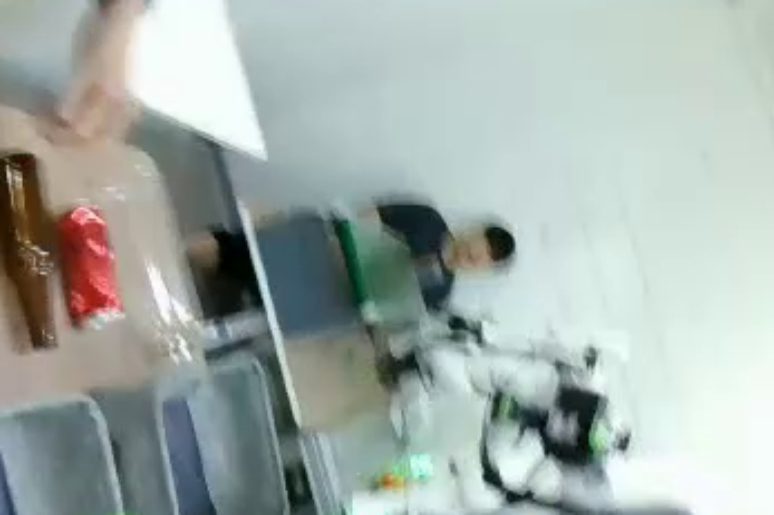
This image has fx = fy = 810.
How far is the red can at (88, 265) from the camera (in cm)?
87.8
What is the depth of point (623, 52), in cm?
340.3
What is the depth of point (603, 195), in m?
3.492
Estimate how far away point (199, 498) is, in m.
0.995
